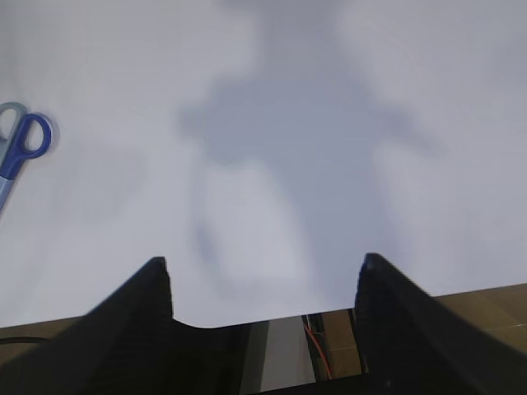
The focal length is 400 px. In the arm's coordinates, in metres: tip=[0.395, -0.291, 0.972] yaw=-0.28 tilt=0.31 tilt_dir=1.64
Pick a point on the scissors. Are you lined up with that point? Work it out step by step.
Scissors: pixel (15, 152)
Going straight down, the gripper lands at: (283, 183)
Offset right in the image ~ -0.205 m
Offset up in the image ~ 0.022 m
Image right, in the arm's axes = (cos(yaw), sin(yaw)) = (cos(-0.28), sin(-0.28)) = (0.961, -0.276)
Image up, in the arm's axes = (-sin(yaw), cos(yaw)) = (0.276, 0.961)
Move = offset right * image right + offset up * image up = -0.205 * (0.961, -0.276) + 0.022 * (0.276, 0.961) = (-0.191, 0.078) m
Goal = tip + move = (0.395, -0.291) + (-0.191, 0.078) = (0.204, -0.213) m
Distance to move = sqrt((-0.191)**2 + 0.078**2) = 0.206 m
Lined up (within 0.02 m)? 0.206 >= 0.02, so no
